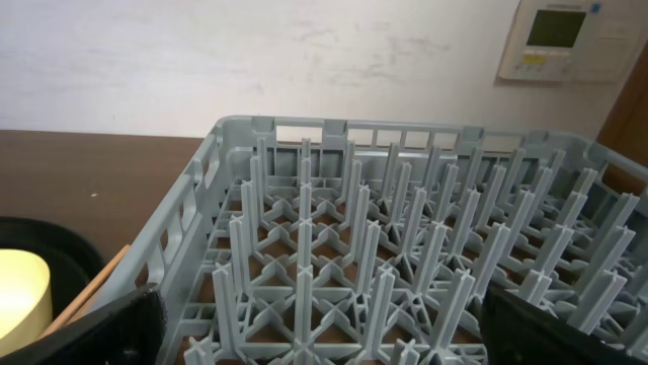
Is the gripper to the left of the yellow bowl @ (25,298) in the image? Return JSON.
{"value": false}

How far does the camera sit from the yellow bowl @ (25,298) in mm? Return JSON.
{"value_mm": 234}

